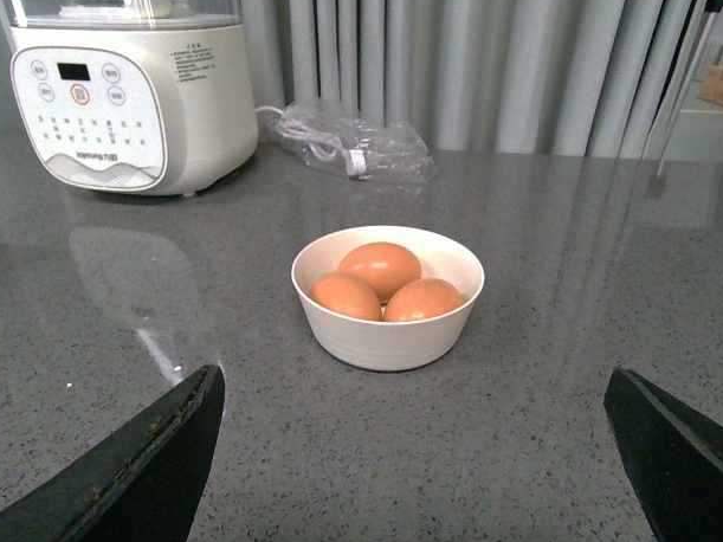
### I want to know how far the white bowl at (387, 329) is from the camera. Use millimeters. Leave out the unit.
244

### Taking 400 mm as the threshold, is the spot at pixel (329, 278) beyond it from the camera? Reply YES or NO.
NO

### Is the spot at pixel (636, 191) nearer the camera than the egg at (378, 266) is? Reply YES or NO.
NO

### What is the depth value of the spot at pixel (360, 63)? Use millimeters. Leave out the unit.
653

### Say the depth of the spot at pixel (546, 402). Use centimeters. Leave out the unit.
25.6

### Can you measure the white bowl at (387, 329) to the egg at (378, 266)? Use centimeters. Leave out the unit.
6.8

